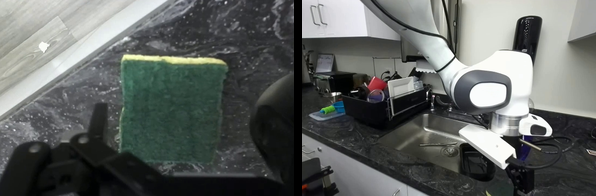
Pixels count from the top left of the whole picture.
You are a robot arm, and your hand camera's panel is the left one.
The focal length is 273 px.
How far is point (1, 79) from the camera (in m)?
1.270
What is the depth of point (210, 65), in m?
0.176
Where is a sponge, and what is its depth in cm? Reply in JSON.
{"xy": [172, 108], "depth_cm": 18.5}
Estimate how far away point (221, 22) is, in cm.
18.3
